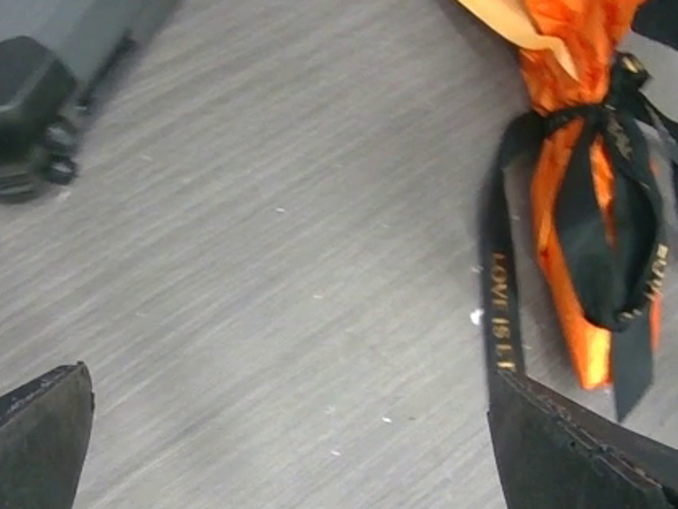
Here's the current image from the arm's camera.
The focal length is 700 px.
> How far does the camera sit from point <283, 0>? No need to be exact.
42 centimeters
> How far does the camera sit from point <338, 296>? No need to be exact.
39 centimeters
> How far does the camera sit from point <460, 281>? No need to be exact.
42 centimeters
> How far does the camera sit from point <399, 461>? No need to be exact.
39 centimeters
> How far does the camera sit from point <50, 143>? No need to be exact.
29 centimeters
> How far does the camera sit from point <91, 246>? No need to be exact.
36 centimeters
